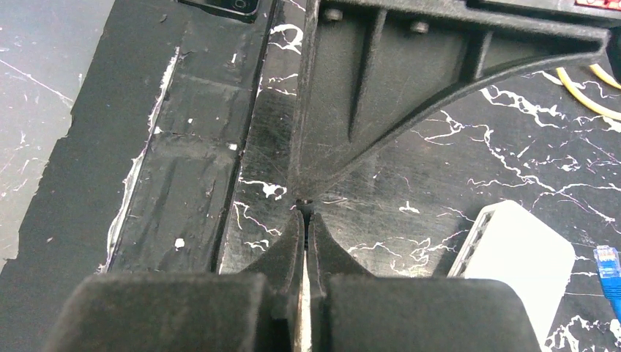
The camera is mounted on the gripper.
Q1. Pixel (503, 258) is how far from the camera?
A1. About 22.4 cm

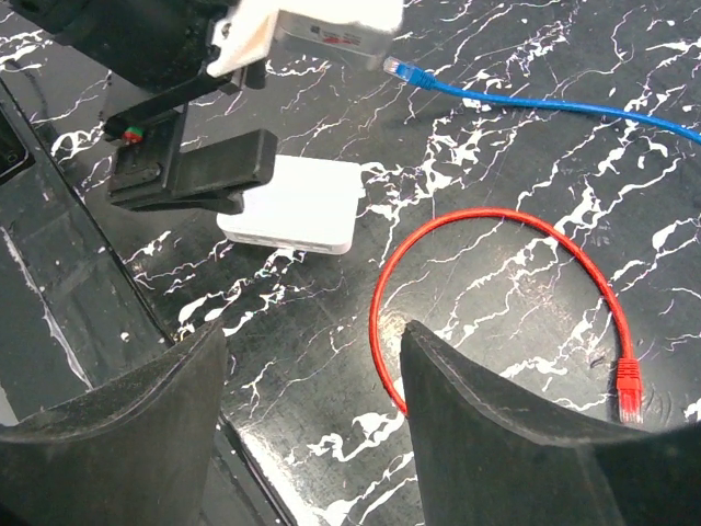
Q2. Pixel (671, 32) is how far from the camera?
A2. About 43.7 cm

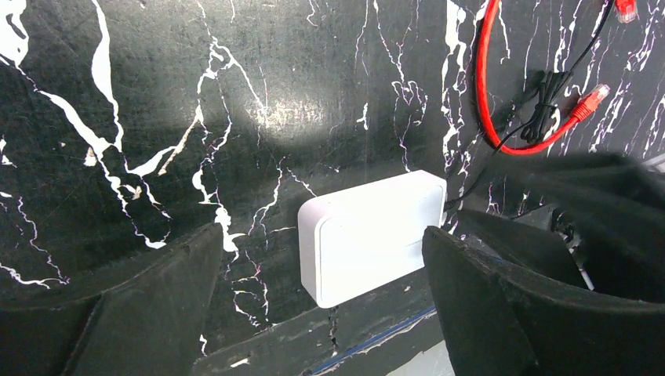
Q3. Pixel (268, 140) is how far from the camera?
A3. About 17.8 cm

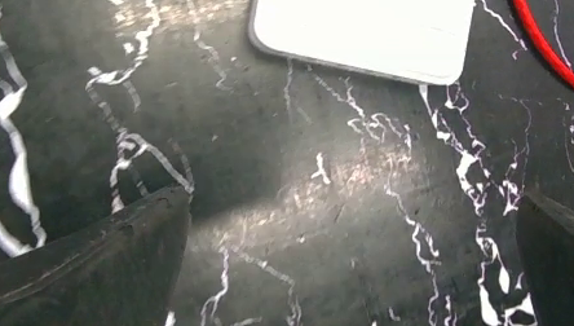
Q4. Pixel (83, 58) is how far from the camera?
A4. About 25.2 cm

